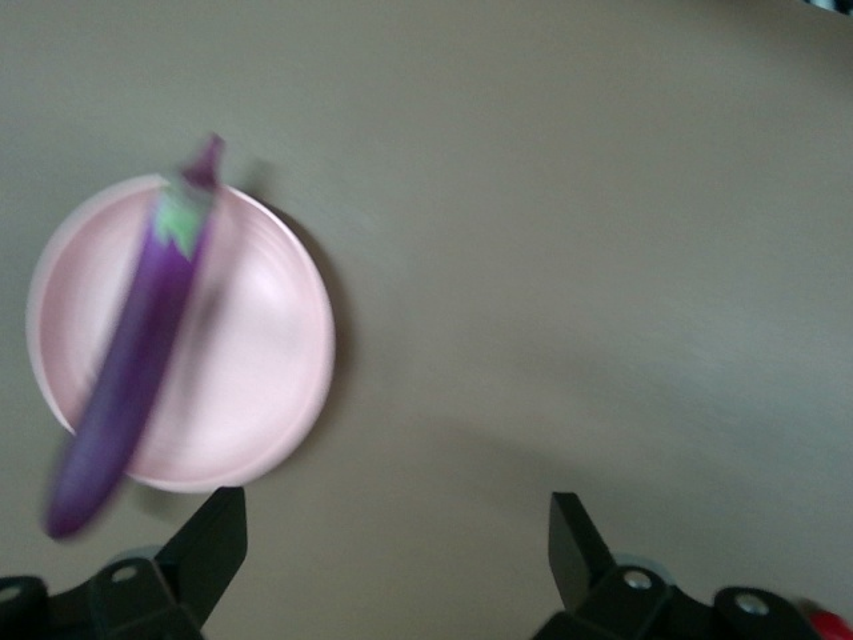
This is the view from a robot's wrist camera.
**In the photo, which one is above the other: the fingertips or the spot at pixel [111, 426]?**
The spot at pixel [111, 426] appears above the fingertips in the photo.

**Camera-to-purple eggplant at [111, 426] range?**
0.294 metres from the camera.

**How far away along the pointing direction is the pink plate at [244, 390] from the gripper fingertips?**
Approx. 0.180 metres.

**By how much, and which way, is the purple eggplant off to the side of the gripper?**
Just about 0.173 metres left.

